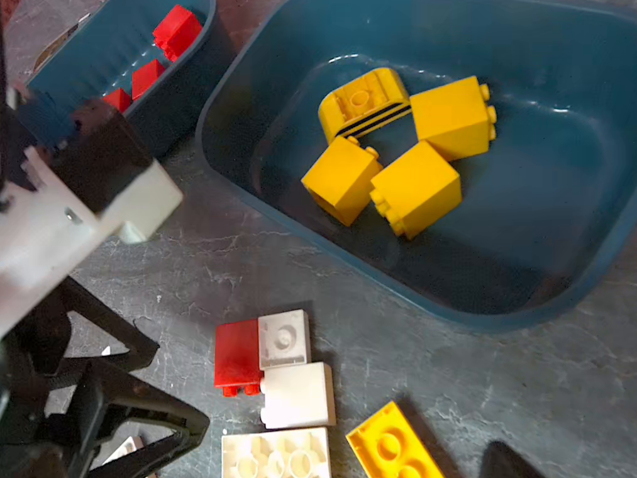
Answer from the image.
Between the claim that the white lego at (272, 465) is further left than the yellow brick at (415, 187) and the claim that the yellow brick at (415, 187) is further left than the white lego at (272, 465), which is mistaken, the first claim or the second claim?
The second claim.

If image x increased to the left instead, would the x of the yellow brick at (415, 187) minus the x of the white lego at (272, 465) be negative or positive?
Negative.

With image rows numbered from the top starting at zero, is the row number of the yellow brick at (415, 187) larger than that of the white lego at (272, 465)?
No.

